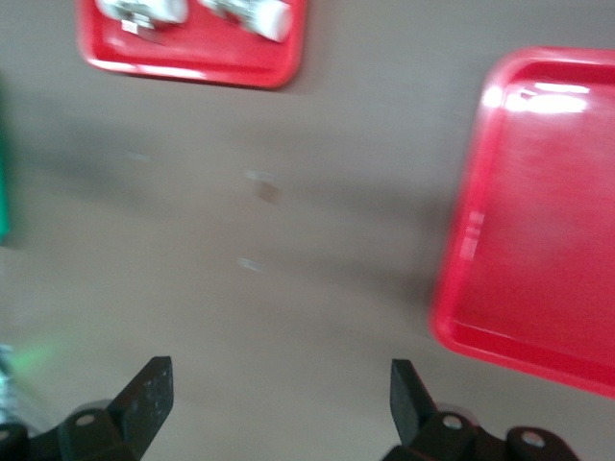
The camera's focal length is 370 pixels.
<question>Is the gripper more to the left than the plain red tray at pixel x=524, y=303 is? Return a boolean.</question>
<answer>true</answer>
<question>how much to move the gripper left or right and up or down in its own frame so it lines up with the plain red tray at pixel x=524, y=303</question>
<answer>right by 261 millimeters; down by 53 millimeters</answer>
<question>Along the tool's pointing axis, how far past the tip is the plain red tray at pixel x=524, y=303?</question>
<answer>257 millimeters</answer>
